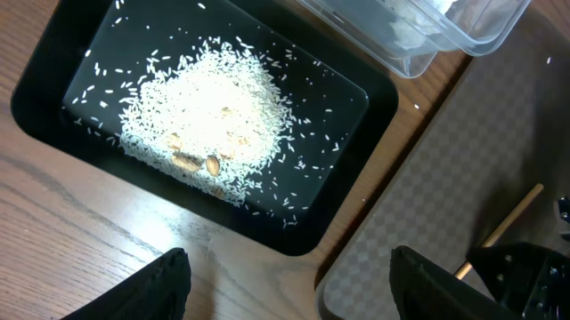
Question: Camera view: the shallow black tray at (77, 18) left or right of the gripper?
Answer: left

Question: How far back from the lens is the shallow black tray? [m] Digits only.
Answer: 0.224

Question: In the wrist camera image, does the gripper need to move up or down to point straight at the shallow black tray?
Answer: up

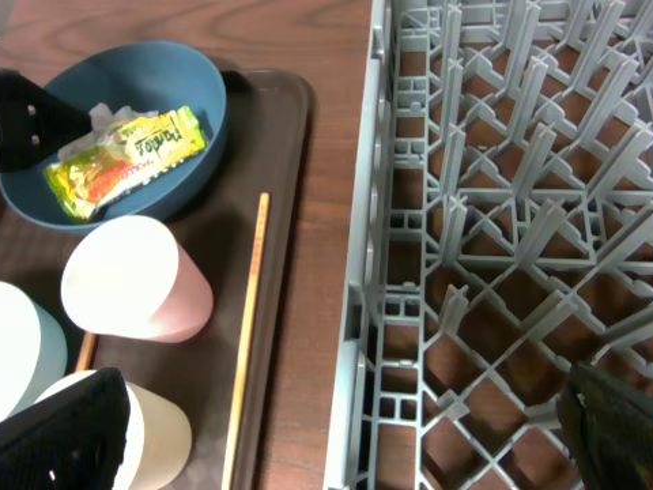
Question: Camera view: the brown serving tray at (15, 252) left or right of the gripper?
Answer: left

Question: How far back from the lens is the brown serving tray? [m] Digits only.
Answer: 0.393

Question: In the wrist camera image, does the gripper need to move up or down to point straight at the small light-blue bowl at (154, 75)?
Answer: up

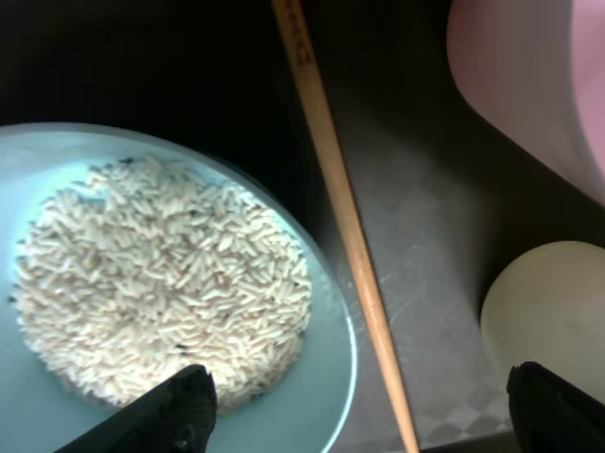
Question: Camera view: the bowl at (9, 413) left or right of the gripper?
Answer: left

Question: How far back from the lens is the bowl? [m] Digits only.
Answer: 0.125

Question: In the wrist camera image, does the gripper need to move up or down to point straight at the bowl?
Answer: down

